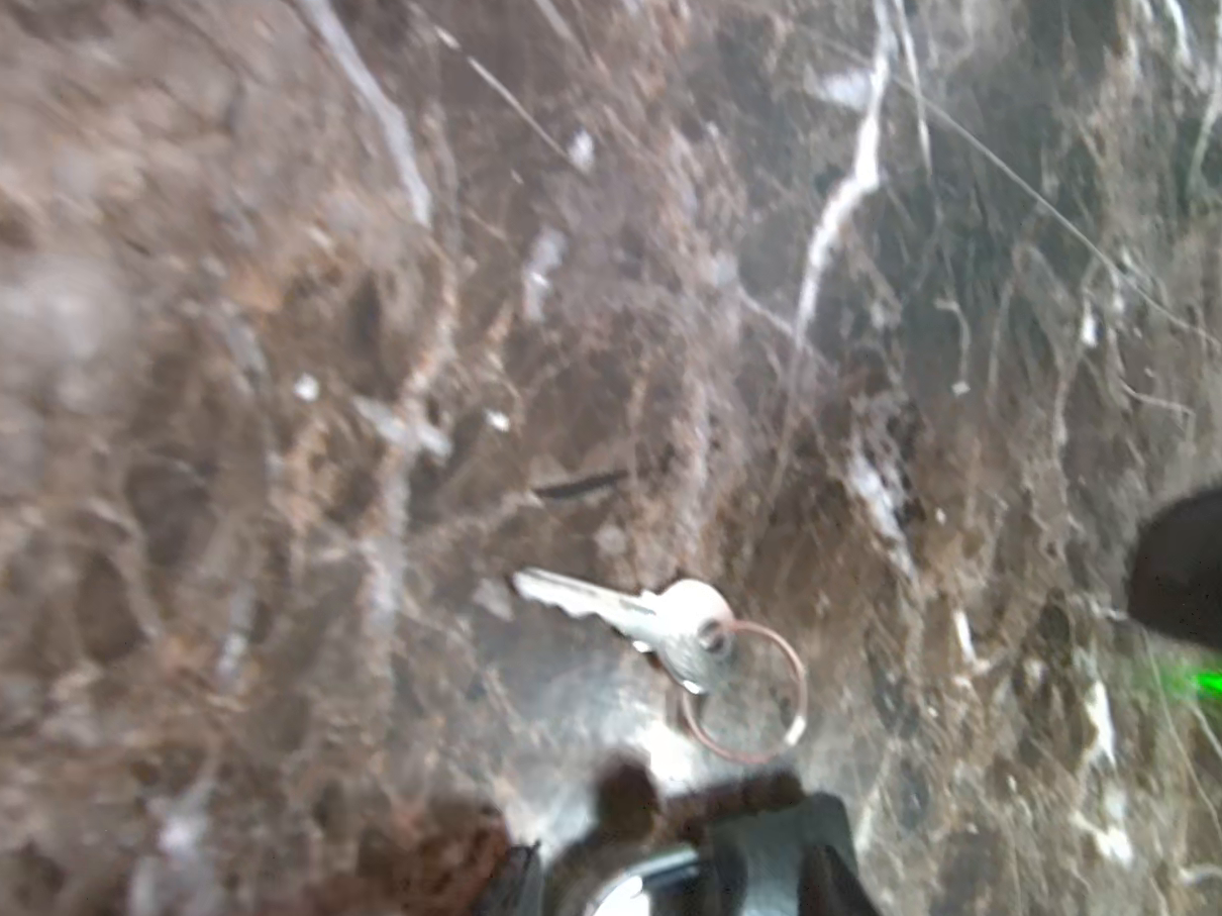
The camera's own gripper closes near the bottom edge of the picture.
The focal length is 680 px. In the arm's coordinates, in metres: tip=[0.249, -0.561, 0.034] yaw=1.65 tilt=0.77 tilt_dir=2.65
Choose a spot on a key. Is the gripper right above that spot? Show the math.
Key: pixel (635, 621)
Where the gripper would land: (634, 868)
Offset right in the image ≈ 0.002 m
Offset up in the image ≈ 0.033 m
Image right, in the arm's axes = (cos(yaw), sin(yaw)) = (cos(1.65), sin(1.65)) = (-0.079, 0.997)
Image up, in the arm's axes = (-sin(yaw), cos(yaw)) = (-0.997, -0.079)
Move = offset right · image right + offset up · image up = 0.002 · (-0.079, 0.997) + 0.033 · (-0.997, -0.079) = (-0.033, -0.001) m
Target = tip + move = (0.249, -0.561) + (-0.033, -0.001) = (0.216, -0.562) m
Distance to move = √((-0.033)² + (-0.001)²) = 0.033 m
Lined up (within 0.02 m)? 0.033 ≥ 0.02, so no
